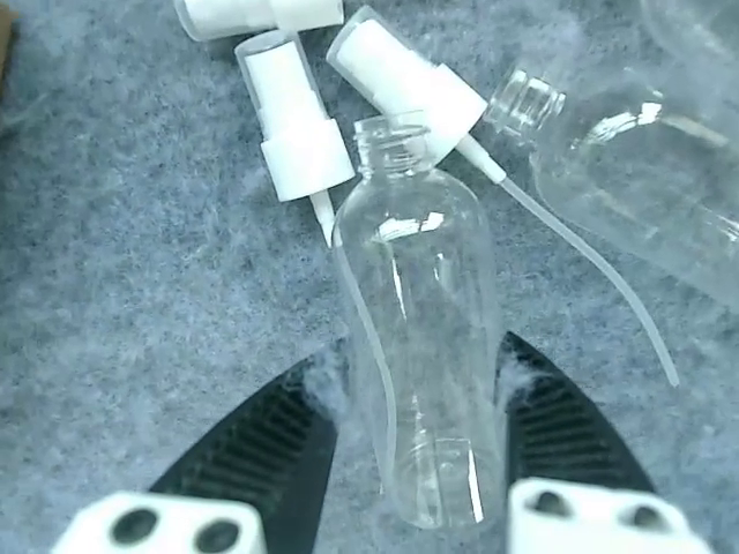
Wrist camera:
For the log: distance between pixel (610,305) and pixel (506,87)? Report lengths in millimetres. about 74 mm
For the log: distance between pixel (546,331) and pixel (719,305)? Report lengths in millimetres. about 54 mm
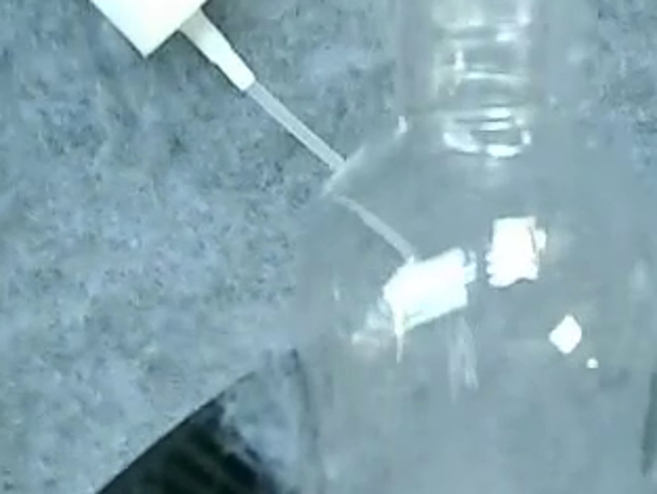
For the log: distance between pixel (177,175) and pixel (622,394)? Report lengths in millimetres. about 118 mm
For the log: distance between pixel (343,106) and pixel (114,177)? Report lengths in millimetres. about 52 mm
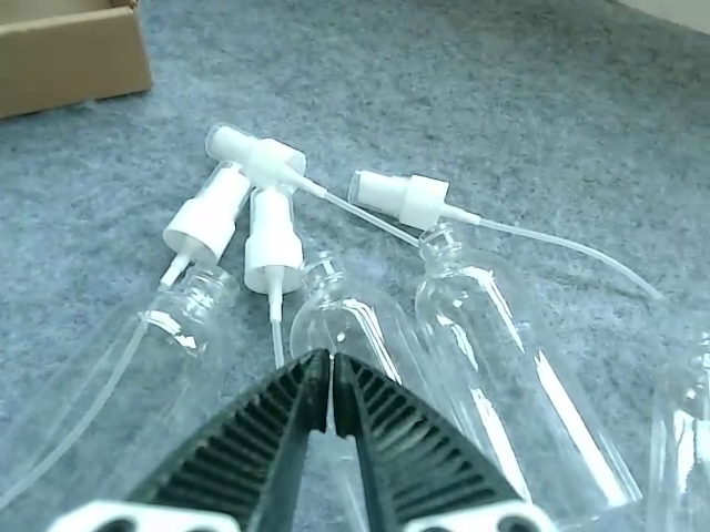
For the log: distance between the loose bottles @ (498,331) and pixel (246,31)? Report lengths in millimetres. about 215 mm
For the log: distance between pixel (430,280) and pixel (452,320)? Report lengths in millimetres. about 18 mm
